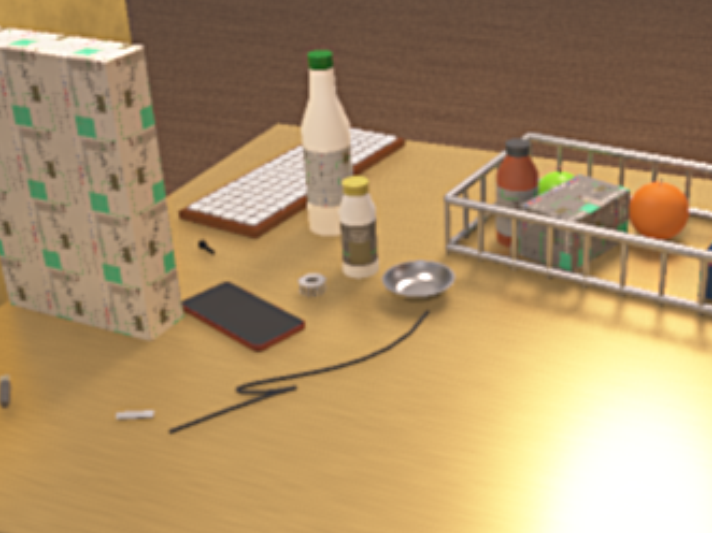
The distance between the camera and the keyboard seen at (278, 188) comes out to 144.0 cm.
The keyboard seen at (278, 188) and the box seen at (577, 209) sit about 43.6 cm from each other.
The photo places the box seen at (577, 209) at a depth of 120.7 cm.
